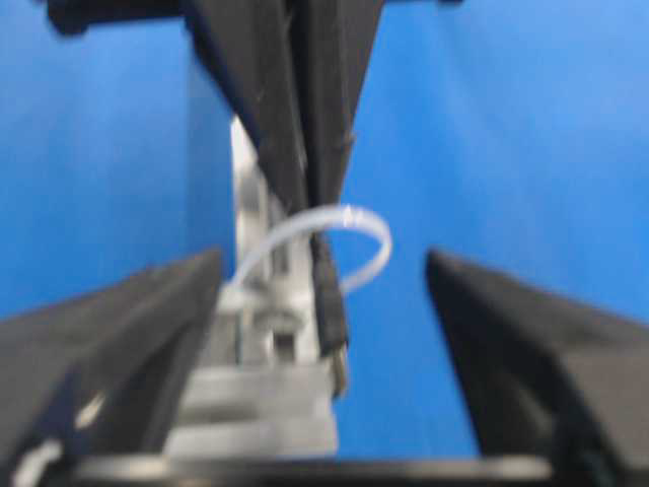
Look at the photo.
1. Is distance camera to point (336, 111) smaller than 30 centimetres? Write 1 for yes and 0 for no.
1
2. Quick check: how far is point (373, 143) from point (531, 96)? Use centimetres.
Roughly 8.8 centimetres.
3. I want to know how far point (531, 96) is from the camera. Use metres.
Approximately 0.321 metres.
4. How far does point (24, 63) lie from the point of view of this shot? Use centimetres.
Its depth is about 31.5 centimetres.
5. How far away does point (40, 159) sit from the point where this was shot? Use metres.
Its depth is about 0.285 metres.
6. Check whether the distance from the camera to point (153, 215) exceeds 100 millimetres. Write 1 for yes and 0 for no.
1
